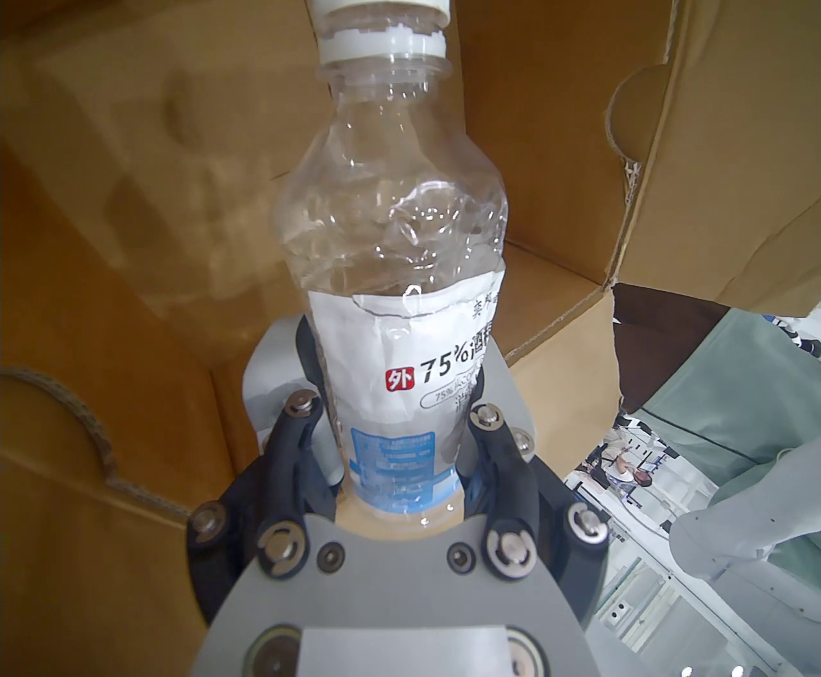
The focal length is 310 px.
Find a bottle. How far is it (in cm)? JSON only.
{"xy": [392, 212], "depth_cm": 6.5}
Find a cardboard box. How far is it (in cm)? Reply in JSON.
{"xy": [651, 137], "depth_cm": 14.9}
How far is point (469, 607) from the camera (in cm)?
5.1
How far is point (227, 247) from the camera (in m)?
0.212
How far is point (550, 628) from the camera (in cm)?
4.9
